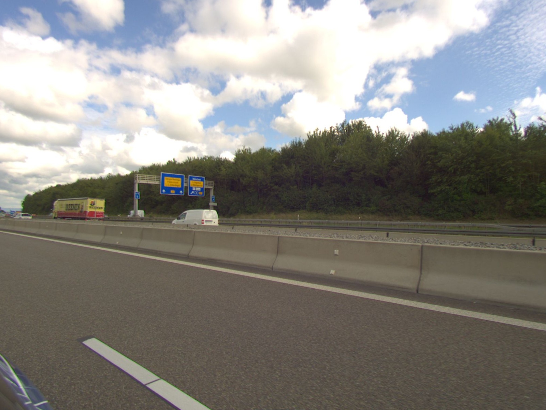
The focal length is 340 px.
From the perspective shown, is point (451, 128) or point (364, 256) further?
point (451, 128)

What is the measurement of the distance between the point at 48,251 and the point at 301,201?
5058 centimetres

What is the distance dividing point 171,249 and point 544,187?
1690 inches

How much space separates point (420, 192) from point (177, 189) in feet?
147

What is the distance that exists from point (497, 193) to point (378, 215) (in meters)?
15.3

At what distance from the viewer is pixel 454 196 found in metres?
43.3

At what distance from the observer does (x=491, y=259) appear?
527cm

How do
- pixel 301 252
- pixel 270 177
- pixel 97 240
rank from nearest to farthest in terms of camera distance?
1. pixel 301 252
2. pixel 97 240
3. pixel 270 177

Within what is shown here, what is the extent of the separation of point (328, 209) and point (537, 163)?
28810mm

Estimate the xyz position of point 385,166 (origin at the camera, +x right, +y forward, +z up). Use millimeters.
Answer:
(17122, 50977, 5611)

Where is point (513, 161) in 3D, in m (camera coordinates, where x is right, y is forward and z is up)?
(28.53, 39.46, 5.05)

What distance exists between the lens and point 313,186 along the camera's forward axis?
2481 inches

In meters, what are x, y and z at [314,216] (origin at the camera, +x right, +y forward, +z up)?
(7.18, 58.34, -1.98)

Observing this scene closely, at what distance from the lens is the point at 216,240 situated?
9.91m

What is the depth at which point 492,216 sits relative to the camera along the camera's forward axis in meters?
40.4

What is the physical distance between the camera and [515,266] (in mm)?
5063

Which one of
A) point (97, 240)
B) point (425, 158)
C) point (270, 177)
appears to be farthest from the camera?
point (270, 177)

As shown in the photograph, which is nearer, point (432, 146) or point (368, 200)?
point (432, 146)

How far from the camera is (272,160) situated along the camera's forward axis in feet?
240

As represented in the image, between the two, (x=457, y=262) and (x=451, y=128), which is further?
(x=451, y=128)

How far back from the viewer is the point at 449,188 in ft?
142

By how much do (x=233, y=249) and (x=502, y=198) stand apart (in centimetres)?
4392

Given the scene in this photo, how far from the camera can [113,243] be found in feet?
47.6
